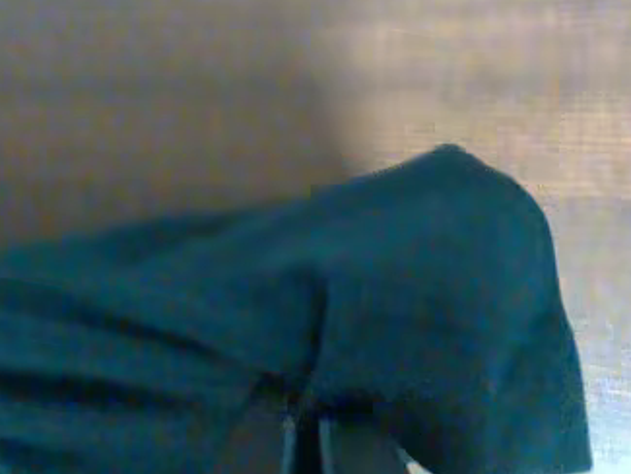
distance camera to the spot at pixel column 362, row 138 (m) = 0.23
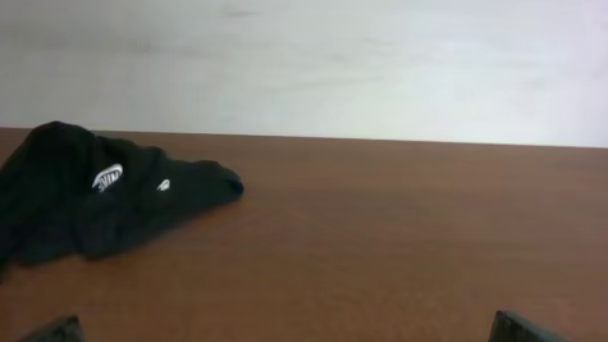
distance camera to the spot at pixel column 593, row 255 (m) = 0.42
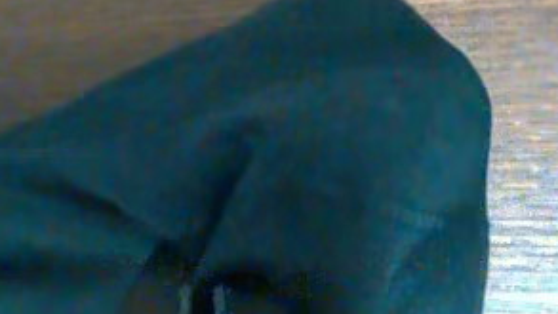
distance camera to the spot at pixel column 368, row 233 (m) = 0.17
